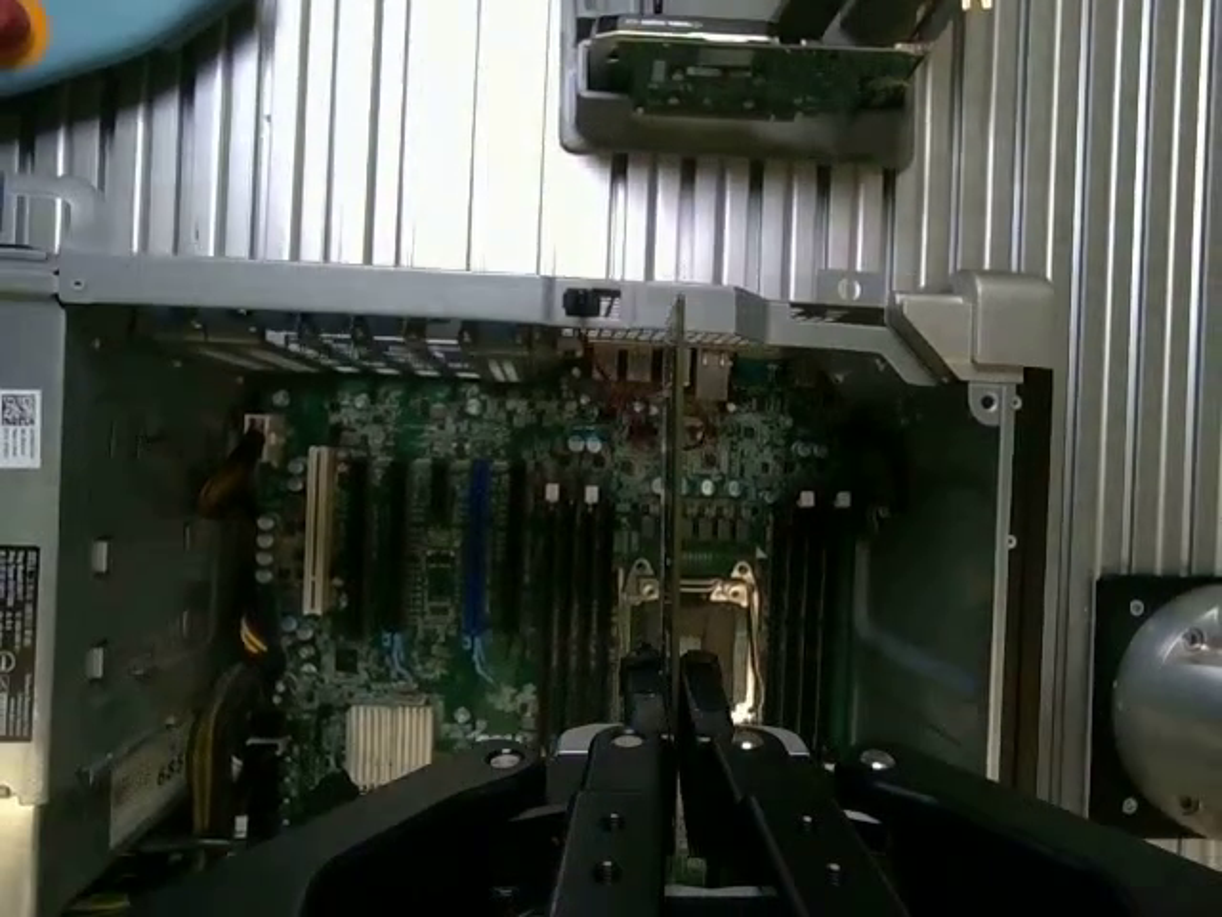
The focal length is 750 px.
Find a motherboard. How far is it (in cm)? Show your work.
Position in the image: (461, 558)
Edge pixels: (254, 605), (835, 481)
Apparent size = √((835 - 254)² + (605 - 481)²) = 594 px
Actual size ≈ 31.6 cm
Depth = focal length × actual size / apparent size = 750 × 31.6 / 594 = 39.9 cm
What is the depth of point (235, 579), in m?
0.38
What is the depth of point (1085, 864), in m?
0.08
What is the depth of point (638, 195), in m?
0.42
